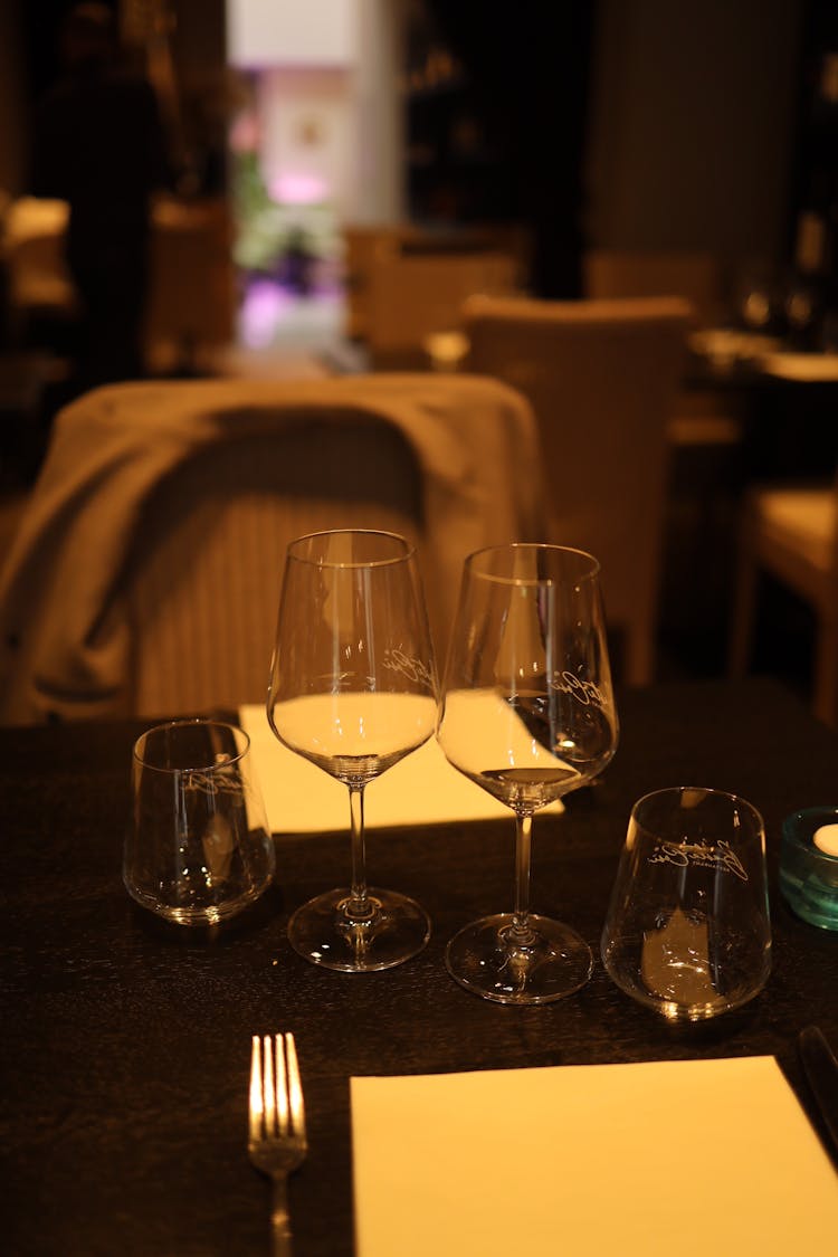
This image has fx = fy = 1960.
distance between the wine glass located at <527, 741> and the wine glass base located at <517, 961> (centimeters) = 12.0
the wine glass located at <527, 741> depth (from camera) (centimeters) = 103.2
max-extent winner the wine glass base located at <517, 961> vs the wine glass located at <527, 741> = wine glass
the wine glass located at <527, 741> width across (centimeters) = 9.3
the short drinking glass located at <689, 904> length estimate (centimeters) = 12.0
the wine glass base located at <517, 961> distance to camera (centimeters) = 104.8
